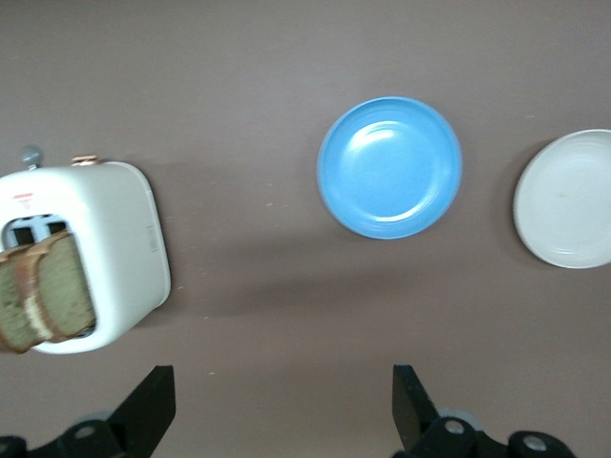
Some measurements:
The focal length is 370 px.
Measured against the toaster, the beige plate at 567,200 falls to the right in the image.
To reach the beige plate at 567,200, the blue plate at 389,168 would have to move horizontally in the image, toward the right.
In the frame, the blue plate at 389,168 relative to the bread is on the right.
The vertical direction in the picture that takes the toaster to the blue plate at 389,168 is up.
Along the image's vertical axis, the bread is displaced from the beige plate at 567,200 in this direction: down.
